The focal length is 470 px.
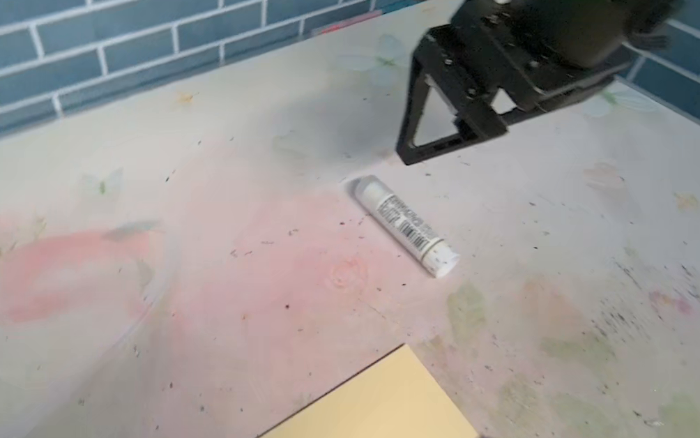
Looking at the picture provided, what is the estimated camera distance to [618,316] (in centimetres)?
42.4

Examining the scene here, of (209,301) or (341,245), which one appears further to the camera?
(341,245)

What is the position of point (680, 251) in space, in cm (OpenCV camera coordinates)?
(26.5, 2.3, 48.1)

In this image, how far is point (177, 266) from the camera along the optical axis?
0.371m

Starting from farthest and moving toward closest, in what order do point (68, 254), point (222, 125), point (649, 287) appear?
1. point (222, 125)
2. point (649, 287)
3. point (68, 254)

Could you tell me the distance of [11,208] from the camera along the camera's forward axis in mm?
371

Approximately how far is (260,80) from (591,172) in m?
0.349

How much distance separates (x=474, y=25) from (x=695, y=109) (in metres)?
0.505

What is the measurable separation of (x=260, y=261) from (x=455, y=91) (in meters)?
0.196

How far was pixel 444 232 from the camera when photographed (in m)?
0.446

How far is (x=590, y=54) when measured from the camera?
27.8 centimetres

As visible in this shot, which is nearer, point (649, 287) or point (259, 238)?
point (259, 238)

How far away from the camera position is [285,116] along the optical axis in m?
0.509

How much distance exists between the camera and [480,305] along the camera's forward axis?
1.330 ft

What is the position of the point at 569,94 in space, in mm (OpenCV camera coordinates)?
(114, -64, 293)

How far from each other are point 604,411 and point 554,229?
0.482 feet

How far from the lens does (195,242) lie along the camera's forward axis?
388 millimetres

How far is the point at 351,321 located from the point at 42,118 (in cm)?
41.3

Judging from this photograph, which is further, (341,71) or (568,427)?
(341,71)

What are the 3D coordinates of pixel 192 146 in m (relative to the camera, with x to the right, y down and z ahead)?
(-0.164, -0.069, 0.458)

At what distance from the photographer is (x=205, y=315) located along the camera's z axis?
0.350 metres

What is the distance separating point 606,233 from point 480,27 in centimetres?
26.8

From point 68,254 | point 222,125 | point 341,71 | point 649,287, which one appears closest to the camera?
point 68,254
